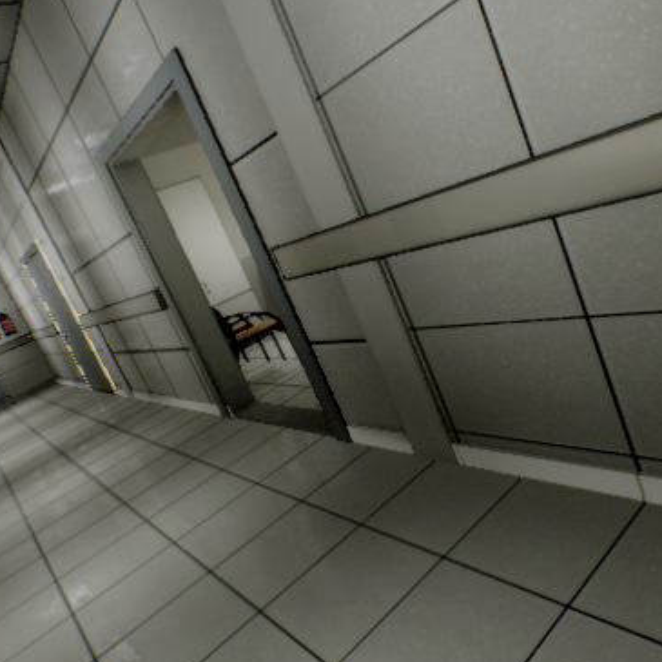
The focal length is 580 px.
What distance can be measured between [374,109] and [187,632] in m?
2.02

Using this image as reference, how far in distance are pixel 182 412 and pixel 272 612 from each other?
3615 millimetres

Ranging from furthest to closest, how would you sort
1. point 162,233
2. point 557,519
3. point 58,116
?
point 58,116 → point 162,233 → point 557,519

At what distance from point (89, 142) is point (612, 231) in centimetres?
403

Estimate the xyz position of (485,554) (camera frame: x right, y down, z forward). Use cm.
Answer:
(52, 74, 191)

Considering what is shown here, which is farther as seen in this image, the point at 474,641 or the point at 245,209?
the point at 245,209

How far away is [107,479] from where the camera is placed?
14.9 ft

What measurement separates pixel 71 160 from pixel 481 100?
4.27 metres

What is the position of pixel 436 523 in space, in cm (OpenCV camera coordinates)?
(41, 72, 219)

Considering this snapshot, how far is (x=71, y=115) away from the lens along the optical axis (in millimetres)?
4460

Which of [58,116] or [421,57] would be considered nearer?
[421,57]

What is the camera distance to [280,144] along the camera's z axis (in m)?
2.53

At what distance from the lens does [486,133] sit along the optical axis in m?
1.66

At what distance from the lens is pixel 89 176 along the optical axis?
15.7ft

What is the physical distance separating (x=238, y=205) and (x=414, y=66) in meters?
1.45

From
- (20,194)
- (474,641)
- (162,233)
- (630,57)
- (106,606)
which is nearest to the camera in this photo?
(630,57)

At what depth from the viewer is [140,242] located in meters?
4.45

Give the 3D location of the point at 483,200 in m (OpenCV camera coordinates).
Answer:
(0.47, -0.40, 1.73)

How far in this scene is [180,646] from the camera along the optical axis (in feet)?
7.20

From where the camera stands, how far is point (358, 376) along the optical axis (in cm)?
291

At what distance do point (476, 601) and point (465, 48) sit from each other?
5.32 ft

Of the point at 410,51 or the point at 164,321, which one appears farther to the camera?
the point at 164,321

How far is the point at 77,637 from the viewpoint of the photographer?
2581 millimetres
